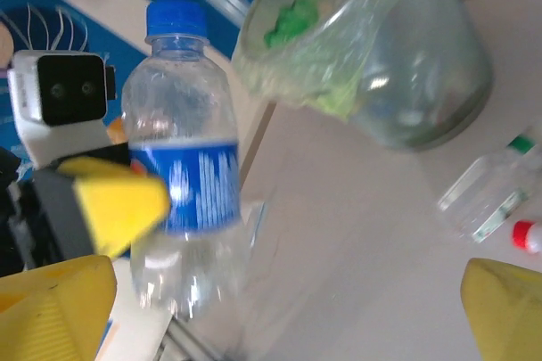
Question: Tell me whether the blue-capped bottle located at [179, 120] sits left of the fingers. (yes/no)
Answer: yes

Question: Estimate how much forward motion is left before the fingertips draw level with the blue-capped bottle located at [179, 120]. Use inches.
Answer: 3.4

